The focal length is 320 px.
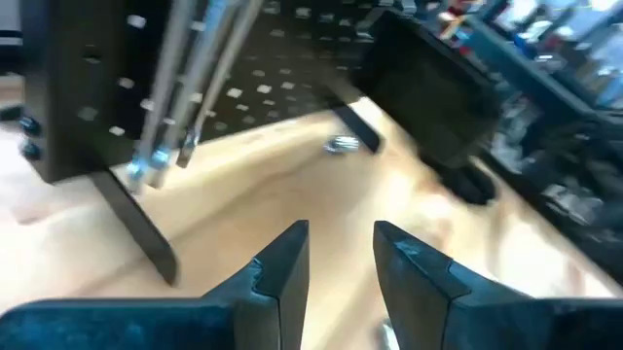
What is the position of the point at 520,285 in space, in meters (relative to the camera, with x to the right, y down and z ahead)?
(0.216, 0.113, 0.328)

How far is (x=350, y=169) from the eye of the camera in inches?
11.97

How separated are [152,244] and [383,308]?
148 millimetres

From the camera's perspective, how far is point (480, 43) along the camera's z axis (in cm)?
91.7

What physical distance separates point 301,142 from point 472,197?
0.24m

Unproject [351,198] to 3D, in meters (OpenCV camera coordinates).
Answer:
(0.033, 0.018, 0.274)

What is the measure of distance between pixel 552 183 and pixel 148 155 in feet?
1.91

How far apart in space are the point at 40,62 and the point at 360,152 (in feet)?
0.90

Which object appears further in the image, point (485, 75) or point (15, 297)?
point (485, 75)

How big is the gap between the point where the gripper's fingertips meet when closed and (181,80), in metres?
0.08

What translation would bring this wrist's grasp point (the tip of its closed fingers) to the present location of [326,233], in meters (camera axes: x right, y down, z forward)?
(-0.001, 0.021, 0.119)

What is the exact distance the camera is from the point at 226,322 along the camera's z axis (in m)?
0.04

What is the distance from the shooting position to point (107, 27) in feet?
0.33

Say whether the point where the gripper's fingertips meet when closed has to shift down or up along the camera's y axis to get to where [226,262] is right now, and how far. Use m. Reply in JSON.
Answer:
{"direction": "down", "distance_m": 0.028}

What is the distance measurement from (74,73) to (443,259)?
12.7cm

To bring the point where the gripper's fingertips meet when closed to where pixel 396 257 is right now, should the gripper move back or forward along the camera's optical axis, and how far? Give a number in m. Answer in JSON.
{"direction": "back", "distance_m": 0.026}

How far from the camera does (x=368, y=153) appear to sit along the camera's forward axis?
1.130 feet

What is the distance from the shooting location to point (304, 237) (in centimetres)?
9.0

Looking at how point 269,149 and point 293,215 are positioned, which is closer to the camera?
point 293,215

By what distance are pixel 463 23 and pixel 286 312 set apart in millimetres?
1088

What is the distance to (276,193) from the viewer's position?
23.0cm

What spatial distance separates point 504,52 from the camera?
88.9cm

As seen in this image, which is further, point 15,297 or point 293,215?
point 293,215

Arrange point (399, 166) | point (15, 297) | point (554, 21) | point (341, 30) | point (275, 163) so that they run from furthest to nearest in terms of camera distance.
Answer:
point (554, 21), point (399, 166), point (275, 163), point (341, 30), point (15, 297)

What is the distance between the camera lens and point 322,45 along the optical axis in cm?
21.0

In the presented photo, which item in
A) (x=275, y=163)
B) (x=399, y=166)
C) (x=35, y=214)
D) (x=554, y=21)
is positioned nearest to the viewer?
(x=35, y=214)

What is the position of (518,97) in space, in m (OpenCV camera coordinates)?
(0.589, -0.233, 0.902)
